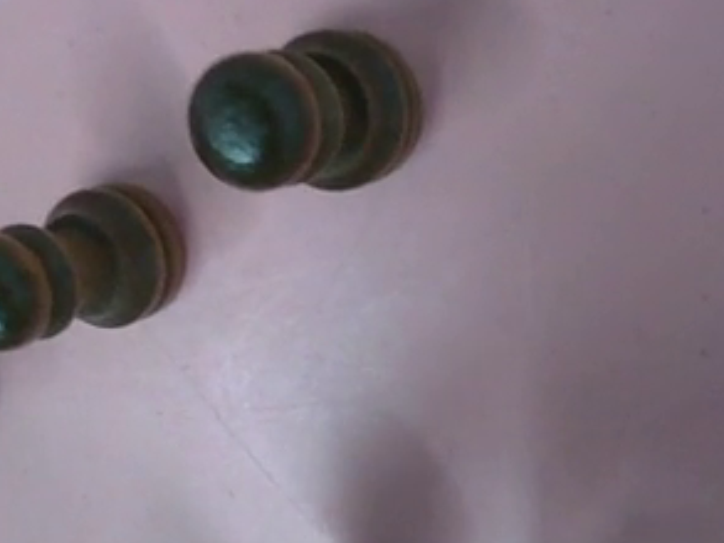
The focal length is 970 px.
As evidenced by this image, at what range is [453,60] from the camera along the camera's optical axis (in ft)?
0.317

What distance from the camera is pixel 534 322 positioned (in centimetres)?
9.9

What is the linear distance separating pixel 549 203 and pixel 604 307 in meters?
0.012

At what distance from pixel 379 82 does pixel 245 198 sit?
0.074 feet

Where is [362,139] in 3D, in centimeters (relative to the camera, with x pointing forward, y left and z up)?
(9.0, 0.0, 1.2)

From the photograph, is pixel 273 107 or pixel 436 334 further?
pixel 436 334

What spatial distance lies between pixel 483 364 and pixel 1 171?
0.203 ft

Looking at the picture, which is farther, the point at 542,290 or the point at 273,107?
the point at 542,290

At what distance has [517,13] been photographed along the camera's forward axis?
9.4 cm

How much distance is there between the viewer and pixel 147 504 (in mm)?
119

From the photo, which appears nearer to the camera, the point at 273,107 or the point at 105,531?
the point at 273,107

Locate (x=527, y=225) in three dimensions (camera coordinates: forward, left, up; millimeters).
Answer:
(97, -16, 4)

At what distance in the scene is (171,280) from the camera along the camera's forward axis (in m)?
0.109

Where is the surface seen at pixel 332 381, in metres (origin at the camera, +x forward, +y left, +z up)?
(0.107, 0.003, -0.012)

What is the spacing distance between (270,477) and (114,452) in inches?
0.83

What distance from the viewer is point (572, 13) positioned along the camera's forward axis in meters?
0.092

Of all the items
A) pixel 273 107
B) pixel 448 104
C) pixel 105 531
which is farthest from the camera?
pixel 105 531

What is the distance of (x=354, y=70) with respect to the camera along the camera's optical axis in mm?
91

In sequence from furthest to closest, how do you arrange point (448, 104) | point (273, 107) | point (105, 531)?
point (105, 531)
point (448, 104)
point (273, 107)

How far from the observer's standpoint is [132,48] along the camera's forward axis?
0.353 ft

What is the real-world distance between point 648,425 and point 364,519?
34mm

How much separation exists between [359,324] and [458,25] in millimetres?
32

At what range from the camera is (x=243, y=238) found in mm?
108
